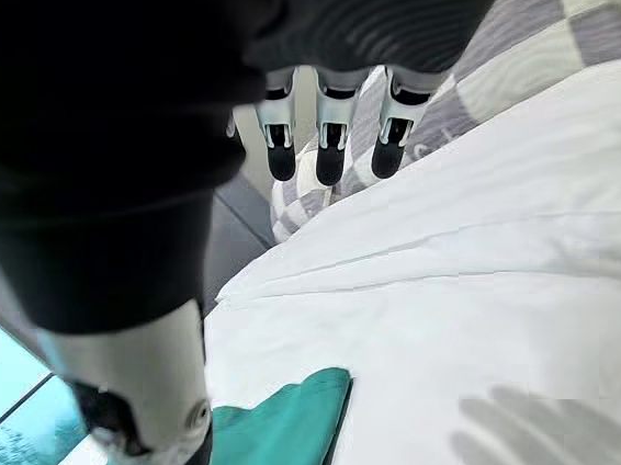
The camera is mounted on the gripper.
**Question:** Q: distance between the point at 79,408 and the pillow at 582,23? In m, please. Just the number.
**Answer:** 0.571

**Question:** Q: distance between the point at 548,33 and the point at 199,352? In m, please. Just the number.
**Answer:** 0.558

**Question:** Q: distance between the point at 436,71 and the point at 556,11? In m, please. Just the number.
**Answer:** 0.492

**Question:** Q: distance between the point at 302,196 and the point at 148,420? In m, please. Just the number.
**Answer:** 0.944

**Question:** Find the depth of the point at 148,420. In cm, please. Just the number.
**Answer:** 6.4

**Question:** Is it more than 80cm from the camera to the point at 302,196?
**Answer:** Yes

